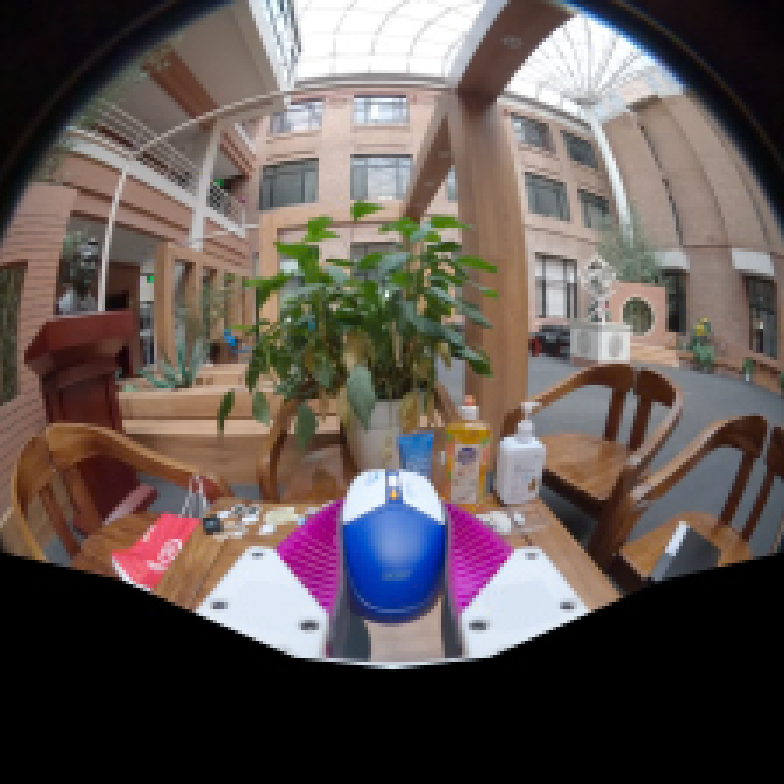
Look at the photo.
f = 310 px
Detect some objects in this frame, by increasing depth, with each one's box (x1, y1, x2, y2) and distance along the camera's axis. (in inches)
yellow soap bottle: [444, 396, 494, 511]; 19.6 in
blue tube: [399, 430, 434, 480]; 20.1 in
white pump bottle: [497, 402, 546, 504]; 20.2 in
wooden chair: [532, 364, 682, 567]; 34.7 in
wooden chair: [256, 385, 458, 504]; 43.6 in
white sculpture: [581, 256, 616, 322]; 187.7 in

